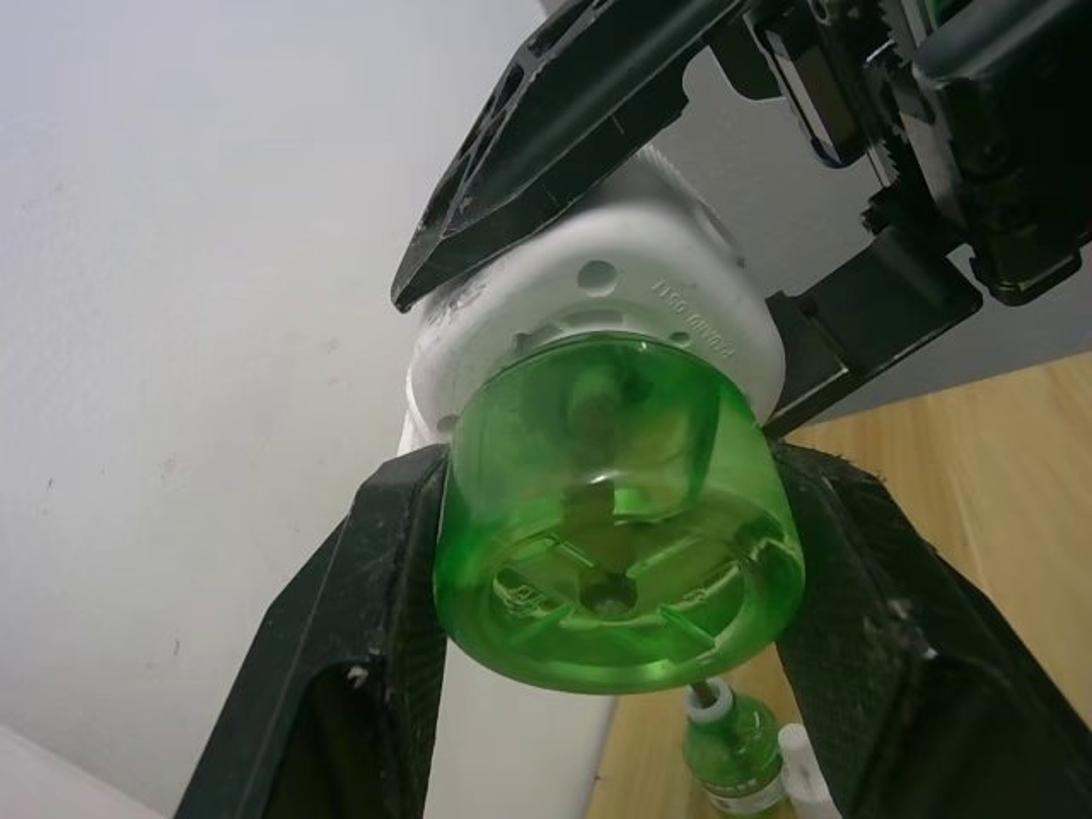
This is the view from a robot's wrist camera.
* **the green liquid bottle_width:** 4 centimetres
* **the green liquid bottle depth value:** 7 centimetres
